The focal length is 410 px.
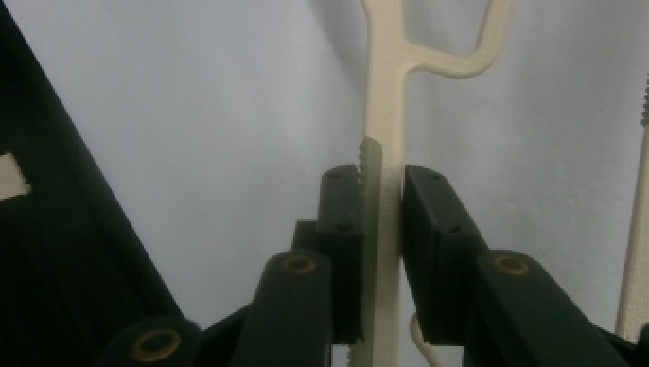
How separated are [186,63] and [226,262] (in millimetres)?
72

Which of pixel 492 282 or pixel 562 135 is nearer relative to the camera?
pixel 492 282

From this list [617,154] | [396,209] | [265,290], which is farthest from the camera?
[617,154]

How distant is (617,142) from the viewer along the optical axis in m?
0.141

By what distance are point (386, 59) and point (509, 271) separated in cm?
5.3

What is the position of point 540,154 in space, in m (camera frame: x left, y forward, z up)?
(-0.077, 0.142, 0.010)

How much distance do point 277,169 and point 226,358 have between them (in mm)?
89

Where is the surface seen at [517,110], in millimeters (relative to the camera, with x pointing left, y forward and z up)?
(-69, 142, 26)

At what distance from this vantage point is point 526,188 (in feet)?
0.468

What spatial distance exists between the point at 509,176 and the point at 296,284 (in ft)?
0.349

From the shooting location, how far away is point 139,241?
0.517 feet

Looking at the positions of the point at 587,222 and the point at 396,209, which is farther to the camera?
the point at 587,222

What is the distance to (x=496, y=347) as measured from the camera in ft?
0.200

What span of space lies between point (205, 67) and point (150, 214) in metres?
0.057

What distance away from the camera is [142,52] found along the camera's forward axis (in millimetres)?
149

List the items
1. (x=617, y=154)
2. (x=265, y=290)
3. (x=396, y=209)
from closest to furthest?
1. (x=265, y=290)
2. (x=396, y=209)
3. (x=617, y=154)

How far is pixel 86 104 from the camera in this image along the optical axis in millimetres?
151

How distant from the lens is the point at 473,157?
143mm

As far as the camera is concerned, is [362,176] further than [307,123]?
No

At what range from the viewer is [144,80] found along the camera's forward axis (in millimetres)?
149

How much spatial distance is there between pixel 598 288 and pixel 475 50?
0.314 ft

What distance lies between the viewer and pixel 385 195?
0.298 ft

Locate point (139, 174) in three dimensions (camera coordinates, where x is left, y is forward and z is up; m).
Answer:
(0.066, 0.150, 0.003)
